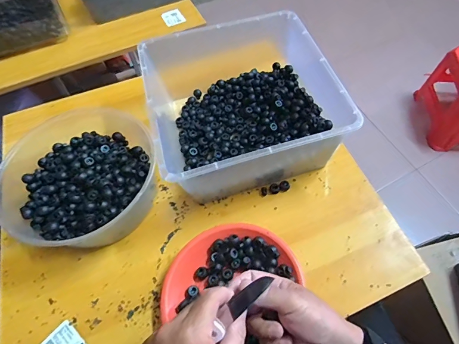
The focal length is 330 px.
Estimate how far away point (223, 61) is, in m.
0.545
